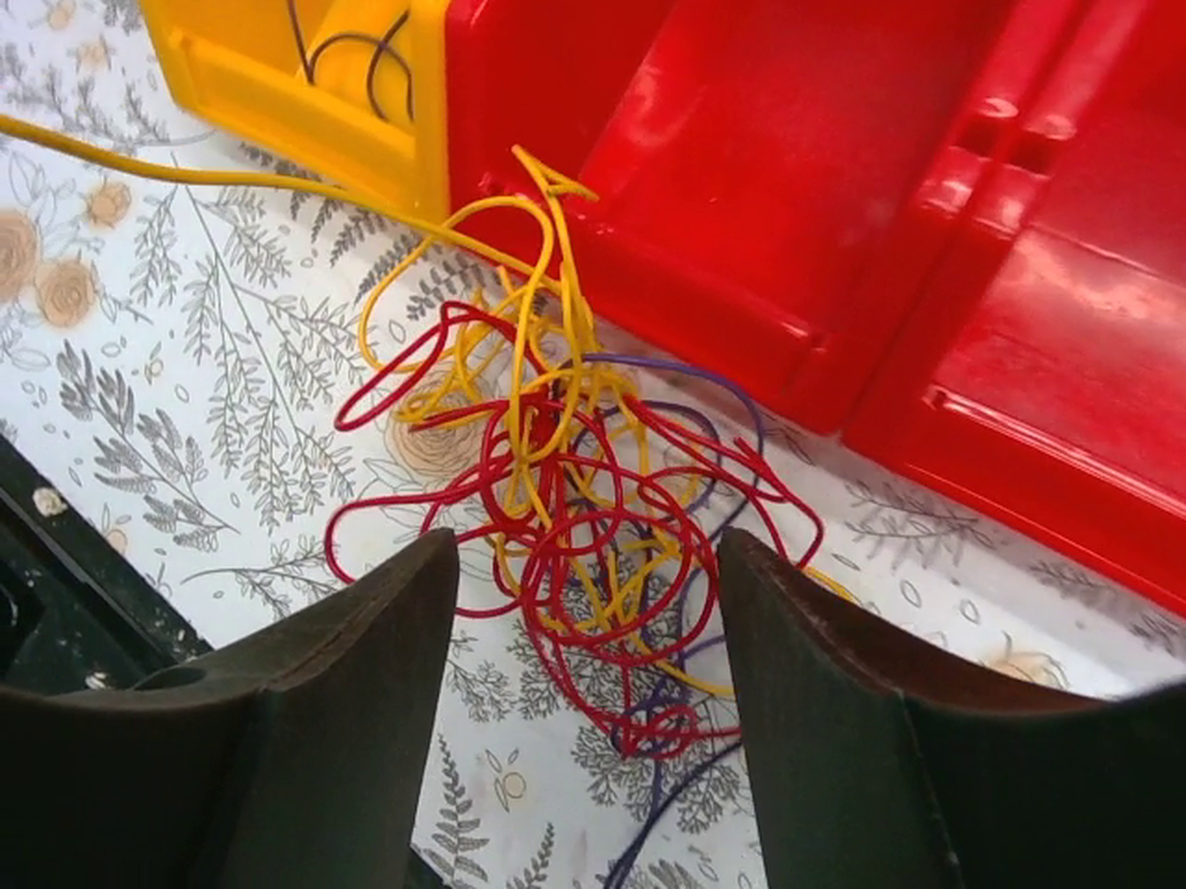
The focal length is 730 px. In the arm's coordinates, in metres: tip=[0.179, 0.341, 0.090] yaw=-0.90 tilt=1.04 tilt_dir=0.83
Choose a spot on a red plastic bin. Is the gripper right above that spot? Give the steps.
Red plastic bin: at (1027, 397)
Going straight down, the gripper lands at: (651, 550)
Gap right in the image ≈ 0.104 m
Gap up in the image ≈ 0.040 m
Image right, in the arm's axes = (cos(yaw), sin(yaw)) = (cos(-0.90), sin(-0.90)) = (0.622, -0.783)
Image up, in the arm's axes = (-sin(yaw), cos(yaw)) = (0.783, 0.622)
Move = gap right · image right + gap up · image up = 0.104 · (0.622, -0.783) + 0.040 · (0.783, 0.622) = (0.096, -0.057) m
Goal = tip + move = (0.179, 0.341) + (0.096, -0.057) = (0.275, 0.284) m
Distance to move = √(0.096² + (-0.057)²) = 0.112 m
Lined up (within 0.02 m)? 0.112 ≥ 0.02, so no
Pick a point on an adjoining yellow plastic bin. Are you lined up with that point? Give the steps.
Adjoining yellow plastic bin: at (228, 54)
Going straight down, the gripper lands at: (651, 550)
Gap right in the image ≈ -0.121 m
Gap up in the image ≈ 0.151 m
Image right, in the arm's axes = (cos(yaw), sin(yaw)) = (cos(-0.90), sin(-0.90)) = (0.622, -0.783)
Image up, in the arm's axes = (-sin(yaw), cos(yaw)) = (0.783, 0.622)
Move = gap right · image right + gap up · image up = -0.121 · (0.622, -0.783) + 0.151 · (0.783, 0.622) = (0.043, 0.189) m
Goal = tip + move = (0.179, 0.341) + (0.043, 0.189) = (0.222, 0.530) m
Distance to move = √(0.043² + 0.189²) = 0.194 m
Lined up (within 0.02 m)? 0.194 ≥ 0.02, so no
